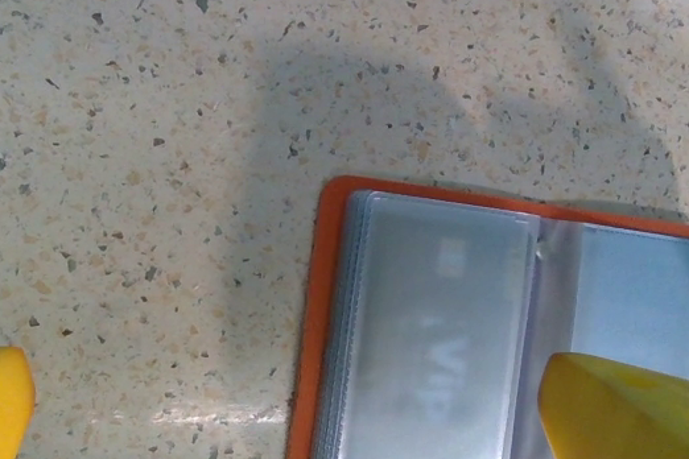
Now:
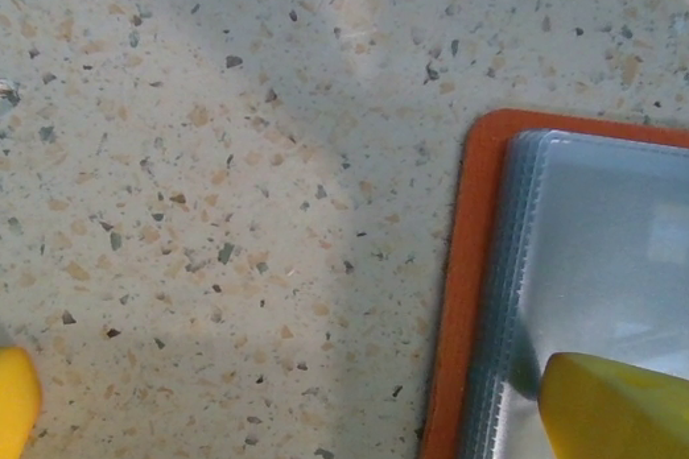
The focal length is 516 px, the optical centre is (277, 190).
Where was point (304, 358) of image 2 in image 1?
[206, 348]
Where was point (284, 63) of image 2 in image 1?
[193, 143]
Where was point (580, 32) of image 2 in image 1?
[390, 126]
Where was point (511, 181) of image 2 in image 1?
[345, 223]
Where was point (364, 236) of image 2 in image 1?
[248, 261]
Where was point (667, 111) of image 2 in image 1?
[448, 177]
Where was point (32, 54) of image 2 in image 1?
[16, 134]
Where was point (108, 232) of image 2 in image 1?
[66, 259]
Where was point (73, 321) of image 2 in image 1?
[37, 324]
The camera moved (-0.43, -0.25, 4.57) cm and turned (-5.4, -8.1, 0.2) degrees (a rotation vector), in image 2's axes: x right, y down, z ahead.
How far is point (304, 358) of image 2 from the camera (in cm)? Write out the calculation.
Match in image 1: (206, 348)
Lens distortion: small
Without the rotation = (206, 348) rotated by (5.4, 8.1, -0.2) degrees = (281, 295)
Disparity in y = 295 - 358 = -63 px
Pixels from centre = 295 - 190 = 105 px
Depth = (focal length × move down - pixels from centre × move ahead) / disparity = (516 × (-0.25) - 105 × 4.57) / (-63) = (-129 - 479.85) / (-63) = -608.85 / (-63) = 9.7 cm
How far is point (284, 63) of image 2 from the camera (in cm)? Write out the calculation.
Match in image 1: (193, 143)
Lens distortion: small
Without the rotation = (193, 143) rotated by (5.4, 8.1, -0.2) degrees = (266, 94)
Disparity in y = 94 - 63 = 31 px
Pixels from centre = 94 - 190 = -96 px
Depth = (focal length × move down - pixels from centre × move ahead) / disparity = (516 × (-0.25) - (-96) × 4.57) / 31 = (-129 - (-438.72)) / 31 = 309.72 / 31 = 10.0 cm
